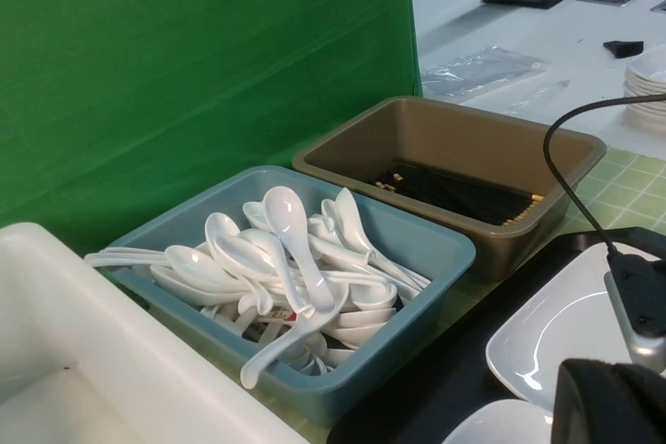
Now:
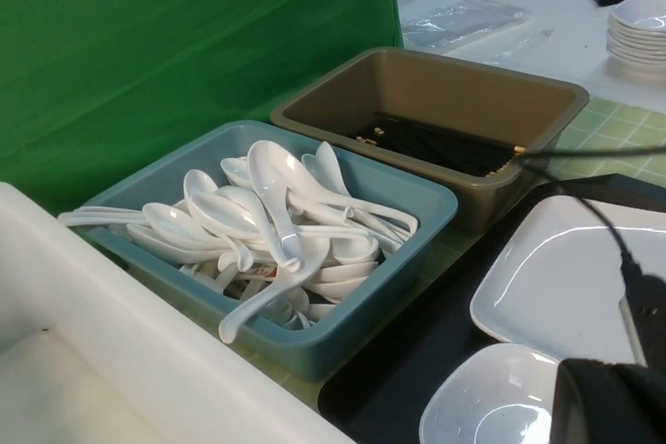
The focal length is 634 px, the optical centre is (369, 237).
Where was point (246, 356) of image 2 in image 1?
[264, 400]
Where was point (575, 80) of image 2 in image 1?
[592, 131]
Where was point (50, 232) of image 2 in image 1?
[76, 272]
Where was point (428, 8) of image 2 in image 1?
[447, 58]
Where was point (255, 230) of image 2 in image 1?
[275, 273]
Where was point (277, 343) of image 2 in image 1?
[295, 388]
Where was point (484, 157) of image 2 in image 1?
[501, 205]
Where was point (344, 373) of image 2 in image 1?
[360, 420]
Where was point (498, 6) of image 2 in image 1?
[516, 57]
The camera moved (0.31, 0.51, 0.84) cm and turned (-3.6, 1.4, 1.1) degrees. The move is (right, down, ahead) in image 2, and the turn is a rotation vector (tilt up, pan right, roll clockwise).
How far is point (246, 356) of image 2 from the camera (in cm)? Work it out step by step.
Same point in image 1: (264, 400)
Lens distortion: small
Corrected for the turn = (264, 400) rotated by (3.6, -1.4, -1.1) degrees = (252, 361)
Parallax in x = 252 - 246 = 6 px, too small to triangulate
Estimated depth: about 55.4 cm
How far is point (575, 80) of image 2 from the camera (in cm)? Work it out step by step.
Same point in image 1: (592, 131)
Lens distortion: small
Corrected for the turn = (592, 131) rotated by (3.6, -1.4, -1.1) degrees = (575, 86)
Parallax in y = 86 - 80 = 6 px, too small to triangulate
Estimated depth: about 92.7 cm
